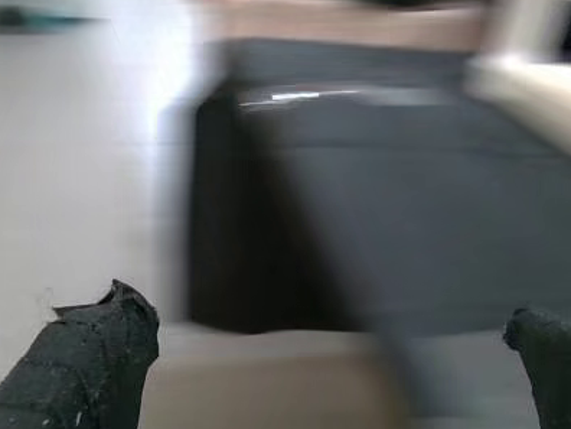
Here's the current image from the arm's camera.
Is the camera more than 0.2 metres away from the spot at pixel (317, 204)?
yep
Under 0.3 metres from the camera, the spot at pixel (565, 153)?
nope
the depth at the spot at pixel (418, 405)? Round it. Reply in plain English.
Its depth is about 0.24 metres.
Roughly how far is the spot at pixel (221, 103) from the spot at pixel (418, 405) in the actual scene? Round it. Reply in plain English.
0.62 metres
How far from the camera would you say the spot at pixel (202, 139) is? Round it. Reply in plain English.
Looks like 0.83 metres.
